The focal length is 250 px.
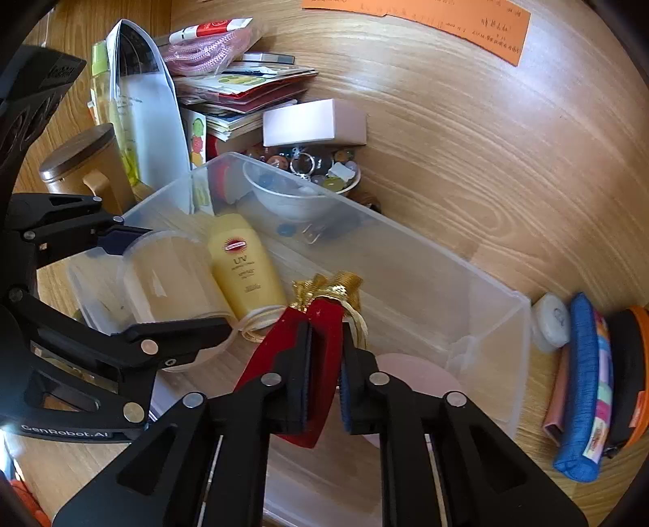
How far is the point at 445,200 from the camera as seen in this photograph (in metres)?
0.225

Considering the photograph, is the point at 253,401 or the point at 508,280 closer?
the point at 253,401

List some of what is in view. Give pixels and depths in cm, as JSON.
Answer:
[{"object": "gold bow", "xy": [325, 319], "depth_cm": 10.9}]

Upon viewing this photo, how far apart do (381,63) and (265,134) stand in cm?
12.8

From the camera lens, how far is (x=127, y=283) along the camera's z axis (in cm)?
10.6

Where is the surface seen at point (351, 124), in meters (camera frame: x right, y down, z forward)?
(0.027, -0.126, 0.190)

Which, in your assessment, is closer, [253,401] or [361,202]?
[253,401]

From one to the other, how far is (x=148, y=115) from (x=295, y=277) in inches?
9.42

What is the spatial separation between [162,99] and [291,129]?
127mm

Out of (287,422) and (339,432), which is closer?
(287,422)

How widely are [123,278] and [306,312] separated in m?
0.104

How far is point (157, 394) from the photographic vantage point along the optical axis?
13.0 centimetres

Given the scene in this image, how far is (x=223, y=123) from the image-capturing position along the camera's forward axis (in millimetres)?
172

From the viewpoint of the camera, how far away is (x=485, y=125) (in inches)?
6.12

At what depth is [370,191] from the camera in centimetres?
26.4

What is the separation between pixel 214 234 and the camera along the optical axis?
0.619 feet

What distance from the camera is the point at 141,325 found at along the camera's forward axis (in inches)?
3.08

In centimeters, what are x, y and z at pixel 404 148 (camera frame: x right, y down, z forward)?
(8.2, -11.8, 21.4)
